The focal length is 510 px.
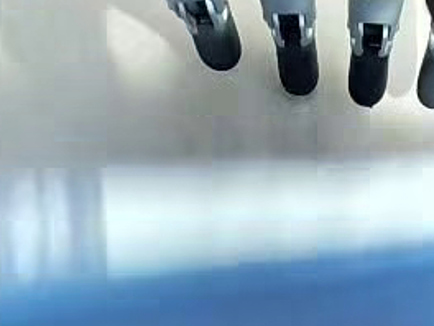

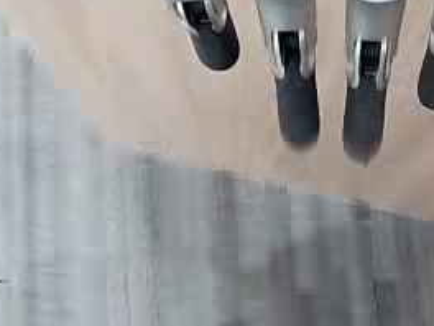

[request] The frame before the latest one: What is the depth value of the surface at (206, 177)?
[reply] 0.149 meters
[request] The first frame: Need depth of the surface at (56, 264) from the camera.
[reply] 0.133 meters
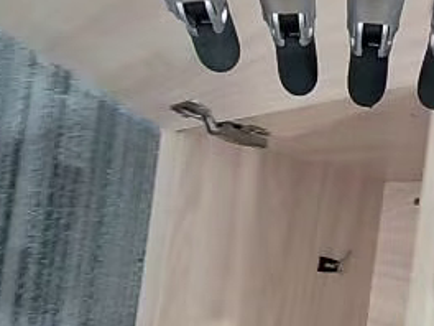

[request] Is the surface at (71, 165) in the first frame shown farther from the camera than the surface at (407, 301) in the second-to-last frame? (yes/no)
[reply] no
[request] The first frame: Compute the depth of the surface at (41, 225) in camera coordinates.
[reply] 0.137 meters
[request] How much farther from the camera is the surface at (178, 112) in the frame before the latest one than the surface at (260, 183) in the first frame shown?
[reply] 0.352 meters
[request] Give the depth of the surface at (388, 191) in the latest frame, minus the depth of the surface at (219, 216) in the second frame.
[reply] 0.099 meters
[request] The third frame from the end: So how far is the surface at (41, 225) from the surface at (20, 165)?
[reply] 0.019 meters
